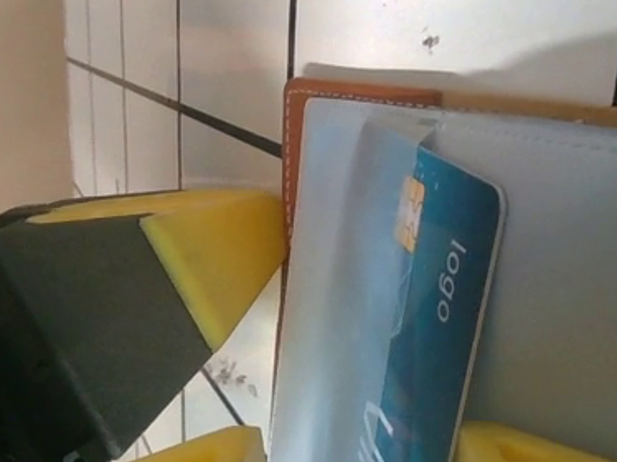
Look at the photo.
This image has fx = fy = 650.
Question: Which has the lower depth value, pixel (269, 202) or the blue credit card @ (419, 358)?
Answer: blue credit card @ (419, 358)

Question: How far away from the viewer does pixel (40, 93) sit (centimeters)? Number only.
Answer: 55.8

Question: Depth estimate for pixel (390, 121), please. Report lengths in centimeters. Number only.
Answer: 11.6

Question: Of pixel (220, 50) and pixel (50, 56), which lies nearer to the camera?
Answer: pixel (220, 50)

Question: From where this photo was taken, how far away is pixel (373, 55) (centimeters)? Number only.
Answer: 13.1

Question: Tell me the distance from the viewpoint to pixel (231, 56). Report lengths in centimeters. Number only.
Answer: 20.2

Question: distance from pixel (269, 202) to the blue credit card @ (419, 358) (centimeters)? Number only.
Answer: 7.5

Question: Please estimate how far pixel (373, 55) lies from pixel (220, 50). Report lengths in centimeters. Number only.
Answer: 9.2

